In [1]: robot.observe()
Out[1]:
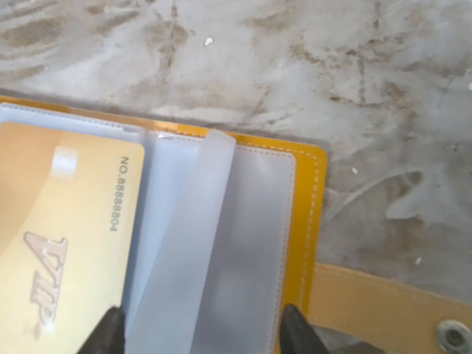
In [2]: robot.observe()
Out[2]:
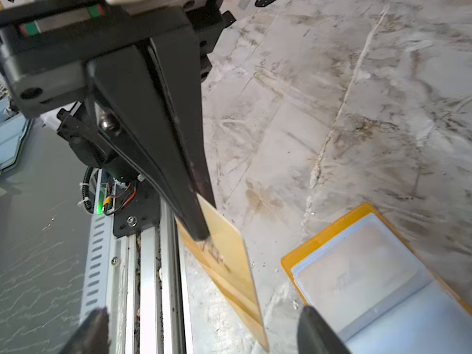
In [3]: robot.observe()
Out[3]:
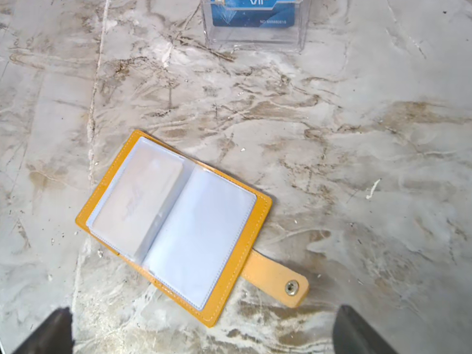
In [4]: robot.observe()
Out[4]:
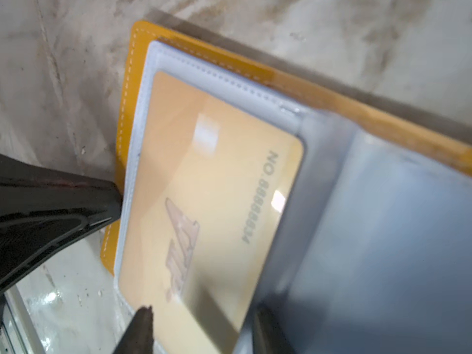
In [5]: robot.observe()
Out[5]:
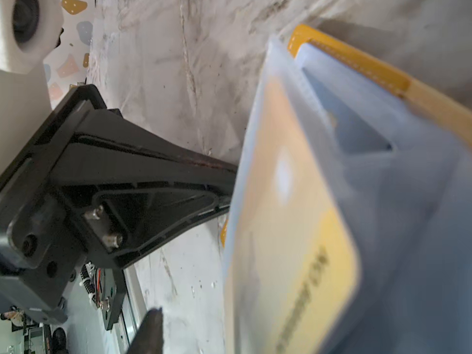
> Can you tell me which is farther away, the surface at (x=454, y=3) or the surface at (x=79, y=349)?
surface at (x=79, y=349)
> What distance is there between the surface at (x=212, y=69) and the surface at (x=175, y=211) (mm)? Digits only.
77
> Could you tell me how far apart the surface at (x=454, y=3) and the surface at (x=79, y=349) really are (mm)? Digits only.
621
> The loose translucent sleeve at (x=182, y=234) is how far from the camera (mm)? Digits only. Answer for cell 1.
117
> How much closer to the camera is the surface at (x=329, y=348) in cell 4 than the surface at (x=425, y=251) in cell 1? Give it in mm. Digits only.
54
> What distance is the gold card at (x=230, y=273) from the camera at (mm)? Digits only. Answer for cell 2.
141
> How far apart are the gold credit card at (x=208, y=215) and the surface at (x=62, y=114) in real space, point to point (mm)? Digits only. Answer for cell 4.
115
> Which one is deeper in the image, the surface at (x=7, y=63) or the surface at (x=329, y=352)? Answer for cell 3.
surface at (x=7, y=63)
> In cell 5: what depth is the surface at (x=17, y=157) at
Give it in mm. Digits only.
134
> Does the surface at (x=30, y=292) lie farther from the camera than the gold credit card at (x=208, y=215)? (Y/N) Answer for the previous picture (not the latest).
Y.
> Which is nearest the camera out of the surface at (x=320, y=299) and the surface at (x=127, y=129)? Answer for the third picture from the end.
surface at (x=320, y=299)
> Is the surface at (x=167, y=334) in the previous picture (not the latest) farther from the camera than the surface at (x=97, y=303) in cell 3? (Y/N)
N.
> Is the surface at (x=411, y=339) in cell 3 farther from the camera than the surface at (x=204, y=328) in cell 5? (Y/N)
Y.
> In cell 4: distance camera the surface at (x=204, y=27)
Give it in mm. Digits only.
97
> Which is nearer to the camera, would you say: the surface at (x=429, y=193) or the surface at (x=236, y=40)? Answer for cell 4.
surface at (x=429, y=193)
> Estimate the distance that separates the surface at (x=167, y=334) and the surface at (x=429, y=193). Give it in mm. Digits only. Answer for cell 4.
90
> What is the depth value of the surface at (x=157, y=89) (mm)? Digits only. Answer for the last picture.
247
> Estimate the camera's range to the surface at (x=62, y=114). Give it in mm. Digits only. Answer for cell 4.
161
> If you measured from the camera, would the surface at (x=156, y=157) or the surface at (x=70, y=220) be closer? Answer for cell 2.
surface at (x=156, y=157)
